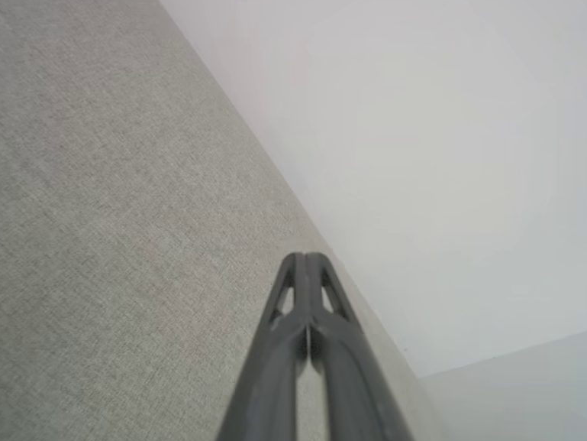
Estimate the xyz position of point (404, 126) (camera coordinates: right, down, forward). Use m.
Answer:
(0.174, -0.149, 0.587)

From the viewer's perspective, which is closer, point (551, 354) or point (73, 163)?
point (73, 163)

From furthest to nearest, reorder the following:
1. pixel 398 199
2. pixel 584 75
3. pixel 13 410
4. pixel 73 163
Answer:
pixel 398 199
pixel 584 75
pixel 73 163
pixel 13 410

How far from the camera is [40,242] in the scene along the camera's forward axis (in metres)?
0.18

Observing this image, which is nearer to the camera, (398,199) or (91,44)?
(91,44)

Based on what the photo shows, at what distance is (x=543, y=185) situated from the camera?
601 mm

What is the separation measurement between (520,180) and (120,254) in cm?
61.6

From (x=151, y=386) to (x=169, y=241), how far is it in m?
0.09

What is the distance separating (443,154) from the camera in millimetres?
601

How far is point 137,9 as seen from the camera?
0.35 metres

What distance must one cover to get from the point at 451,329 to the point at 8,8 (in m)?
0.87

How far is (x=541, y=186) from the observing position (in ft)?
1.97

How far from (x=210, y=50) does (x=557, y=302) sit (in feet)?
2.60

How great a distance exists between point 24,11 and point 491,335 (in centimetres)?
91.4

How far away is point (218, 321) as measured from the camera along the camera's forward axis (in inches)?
9.73

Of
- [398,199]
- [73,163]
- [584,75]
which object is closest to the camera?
[73,163]

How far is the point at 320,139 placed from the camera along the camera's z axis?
624mm

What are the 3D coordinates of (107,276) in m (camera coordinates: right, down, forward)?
(-0.095, 0.028, 0.197)

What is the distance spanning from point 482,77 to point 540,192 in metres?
0.23

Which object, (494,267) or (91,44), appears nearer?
(91,44)

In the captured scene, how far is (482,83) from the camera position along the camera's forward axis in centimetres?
53.0

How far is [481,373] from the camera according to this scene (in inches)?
34.75

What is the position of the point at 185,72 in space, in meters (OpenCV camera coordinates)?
(-0.106, -0.145, 0.369)
